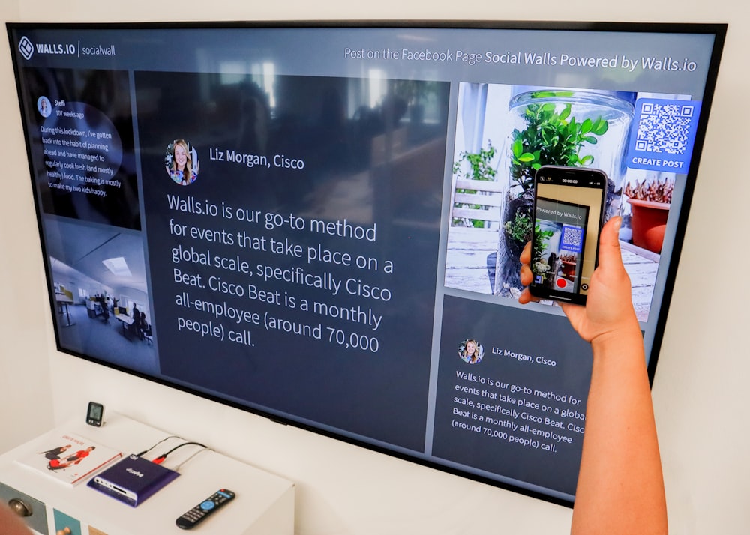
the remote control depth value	4.7 feet
